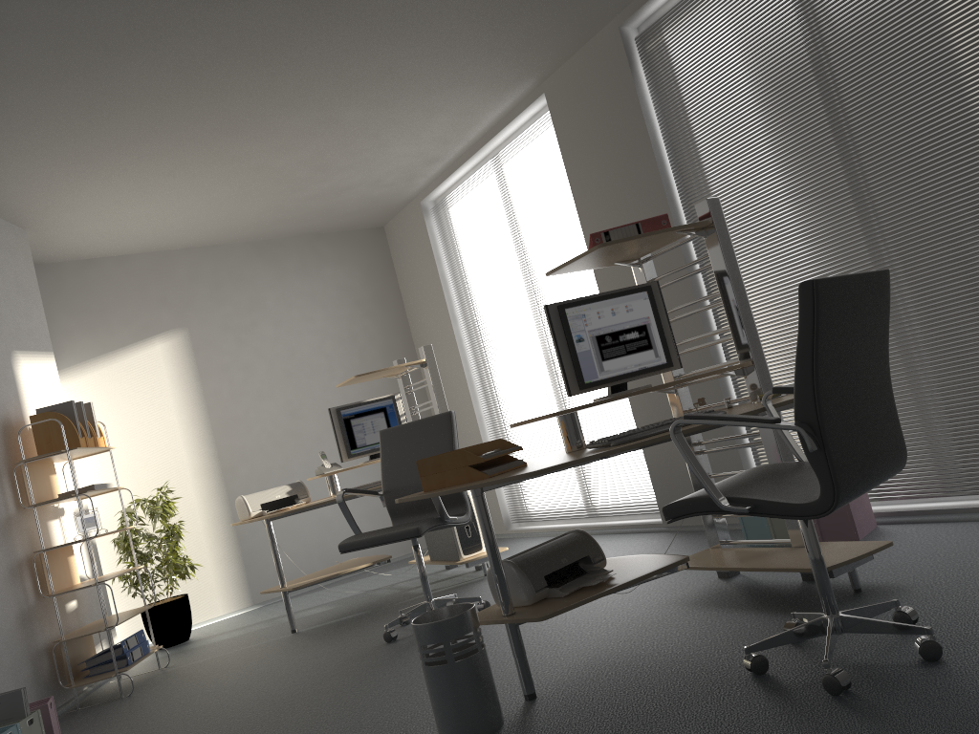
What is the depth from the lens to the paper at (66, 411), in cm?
492.4
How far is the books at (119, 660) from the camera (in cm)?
485.7
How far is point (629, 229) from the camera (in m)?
3.490
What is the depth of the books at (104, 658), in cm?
486.1
